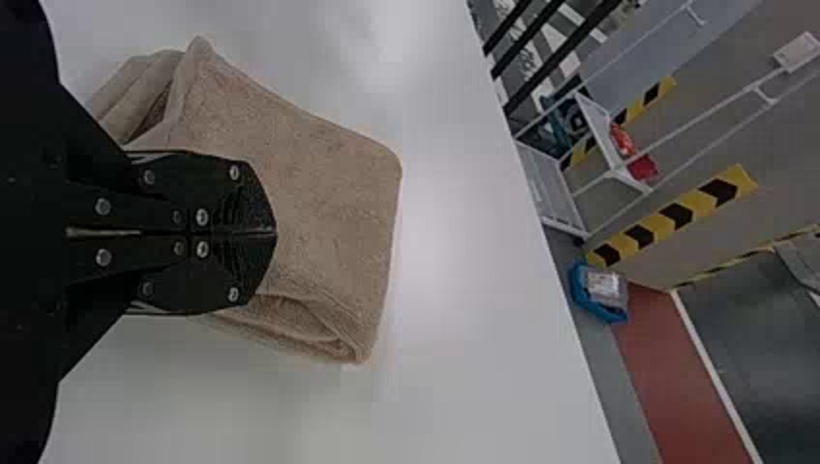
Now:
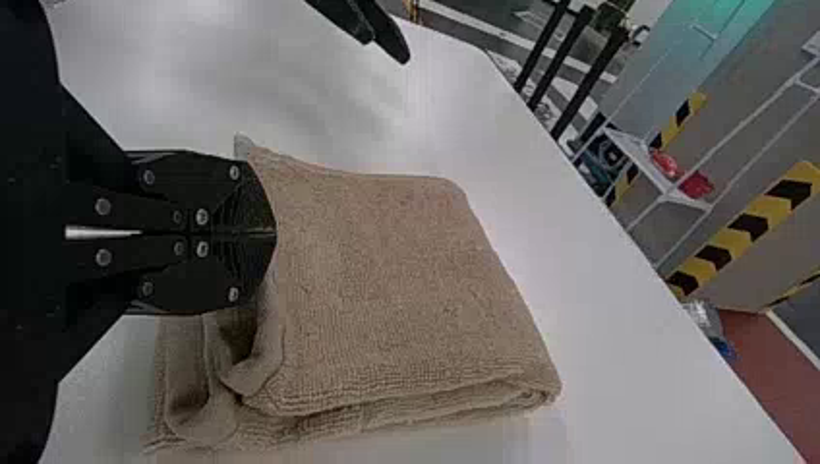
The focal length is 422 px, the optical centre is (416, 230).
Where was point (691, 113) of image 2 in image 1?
[659, 96]
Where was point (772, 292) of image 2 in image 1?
[680, 276]
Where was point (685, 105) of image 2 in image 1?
[656, 87]
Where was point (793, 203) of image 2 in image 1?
[718, 202]
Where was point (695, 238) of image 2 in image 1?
[628, 216]
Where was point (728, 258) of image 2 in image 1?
[650, 240]
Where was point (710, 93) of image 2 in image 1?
[679, 81]
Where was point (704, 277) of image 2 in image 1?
[627, 253]
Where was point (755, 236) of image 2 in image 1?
[678, 225]
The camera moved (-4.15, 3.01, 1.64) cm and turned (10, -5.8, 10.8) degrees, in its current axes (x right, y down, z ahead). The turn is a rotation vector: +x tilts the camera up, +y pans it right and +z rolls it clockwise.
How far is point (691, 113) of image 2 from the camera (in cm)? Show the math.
In image 1: (659, 96)
Lens distortion: small
Corrected for the turn = (659, 96) rotated by (-10, 5.8, -10.8) degrees = (682, 121)
Disparity in x = 682 - 691 = -9 px, too small to triangulate
Depth ≈ 209.7 cm
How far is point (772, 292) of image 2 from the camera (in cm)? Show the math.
In image 1: (680, 276)
Lens distortion: small
Corrected for the turn = (680, 276) rotated by (-10, 5.8, -10.8) degrees = (763, 298)
Disparity in x = 763 - 772 = -9 px, too small to triangulate
Depth ≈ 220.4 cm
